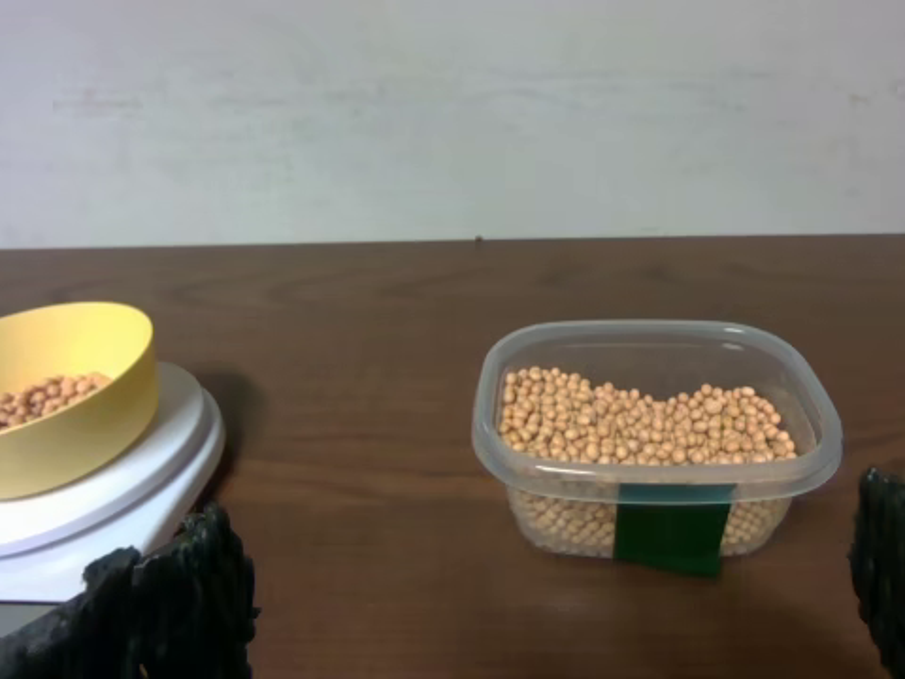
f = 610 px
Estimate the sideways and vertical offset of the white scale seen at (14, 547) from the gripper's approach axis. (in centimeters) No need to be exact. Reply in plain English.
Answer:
Move the gripper 23 cm to the left and 13 cm down.
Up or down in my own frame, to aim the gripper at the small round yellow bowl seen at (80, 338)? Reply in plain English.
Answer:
Go down.
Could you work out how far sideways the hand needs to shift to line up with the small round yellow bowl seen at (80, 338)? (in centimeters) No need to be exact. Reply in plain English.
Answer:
About 25 cm to the left.
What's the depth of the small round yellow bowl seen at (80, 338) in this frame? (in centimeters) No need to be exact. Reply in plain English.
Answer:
34 cm or so.
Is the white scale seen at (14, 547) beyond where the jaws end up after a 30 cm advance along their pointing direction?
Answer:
No.
